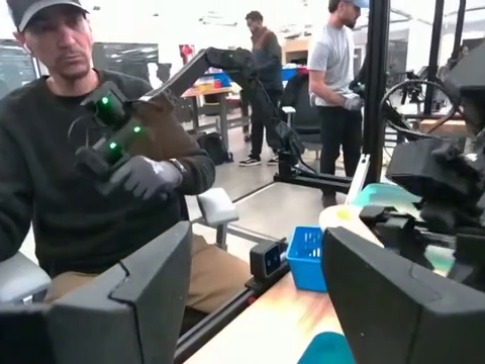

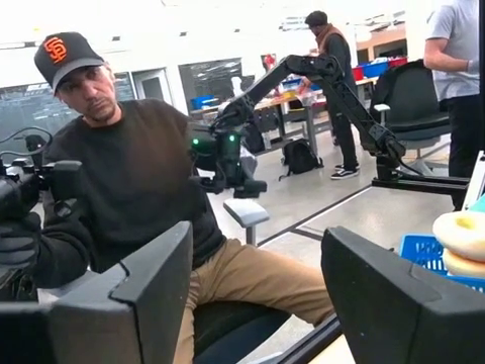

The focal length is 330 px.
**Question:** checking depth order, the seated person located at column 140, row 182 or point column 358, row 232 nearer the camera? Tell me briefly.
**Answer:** The seated person located at column 140, row 182 is closer to the camera.

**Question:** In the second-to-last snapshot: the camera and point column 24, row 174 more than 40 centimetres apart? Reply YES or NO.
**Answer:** YES

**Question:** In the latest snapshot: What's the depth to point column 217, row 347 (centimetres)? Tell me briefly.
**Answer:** Estimated at 78 centimetres.

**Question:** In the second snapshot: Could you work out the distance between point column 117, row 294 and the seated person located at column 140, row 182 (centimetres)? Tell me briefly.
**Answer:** Around 73 centimetres, point to point.

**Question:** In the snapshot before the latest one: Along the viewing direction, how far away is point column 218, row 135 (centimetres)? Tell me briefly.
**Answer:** Approximately 446 centimetres.

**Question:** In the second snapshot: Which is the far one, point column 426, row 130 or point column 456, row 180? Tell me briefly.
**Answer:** Point column 426, row 130 is more distant.

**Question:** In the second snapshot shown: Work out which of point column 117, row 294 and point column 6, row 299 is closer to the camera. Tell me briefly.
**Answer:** Point column 117, row 294 is the nearer one.

